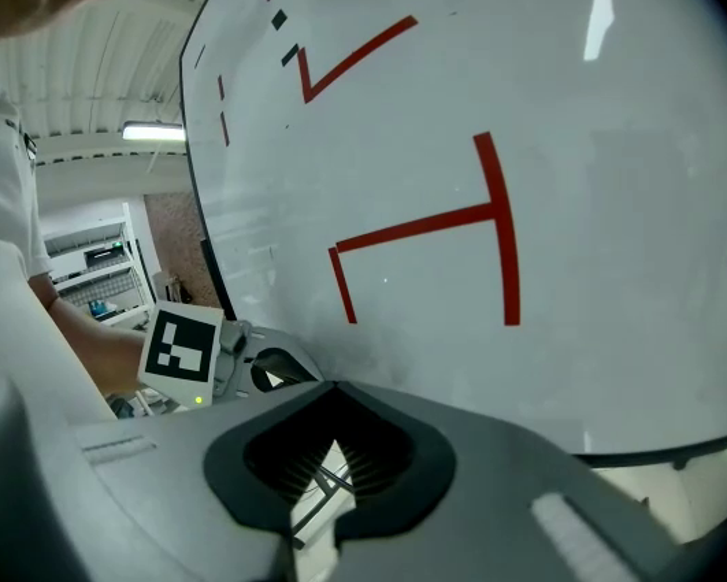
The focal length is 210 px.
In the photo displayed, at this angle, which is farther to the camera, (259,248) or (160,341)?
(259,248)

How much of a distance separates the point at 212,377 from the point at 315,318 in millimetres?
133

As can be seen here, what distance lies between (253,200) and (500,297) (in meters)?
0.291

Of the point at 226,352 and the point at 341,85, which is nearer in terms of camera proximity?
the point at 341,85

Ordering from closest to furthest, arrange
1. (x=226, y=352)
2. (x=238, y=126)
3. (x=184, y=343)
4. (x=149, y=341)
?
1. (x=149, y=341)
2. (x=184, y=343)
3. (x=226, y=352)
4. (x=238, y=126)

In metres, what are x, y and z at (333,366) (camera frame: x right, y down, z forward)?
(-0.039, 0.101, 0.267)

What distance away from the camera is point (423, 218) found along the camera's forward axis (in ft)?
0.452

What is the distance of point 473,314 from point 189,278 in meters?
5.577

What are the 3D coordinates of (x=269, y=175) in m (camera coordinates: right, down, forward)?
(-0.109, -0.135, 0.205)

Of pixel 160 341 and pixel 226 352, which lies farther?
pixel 226 352

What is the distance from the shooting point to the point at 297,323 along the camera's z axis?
278 millimetres

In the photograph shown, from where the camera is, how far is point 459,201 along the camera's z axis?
0.121 meters

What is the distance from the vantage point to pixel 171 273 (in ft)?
13.215

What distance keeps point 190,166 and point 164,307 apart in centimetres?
44.3

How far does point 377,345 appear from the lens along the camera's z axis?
0.208 metres

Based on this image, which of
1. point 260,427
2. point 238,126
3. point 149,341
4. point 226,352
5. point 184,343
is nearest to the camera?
point 260,427

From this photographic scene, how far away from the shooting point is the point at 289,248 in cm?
23.0

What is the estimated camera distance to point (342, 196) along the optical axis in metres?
0.165

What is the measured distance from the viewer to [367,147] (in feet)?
0.447

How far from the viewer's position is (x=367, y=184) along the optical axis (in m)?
0.149

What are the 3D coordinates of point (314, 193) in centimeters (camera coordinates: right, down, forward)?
(-4.6, -9.3, 18.0)

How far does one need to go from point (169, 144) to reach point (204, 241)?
130.41 inches

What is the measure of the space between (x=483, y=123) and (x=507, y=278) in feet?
0.315
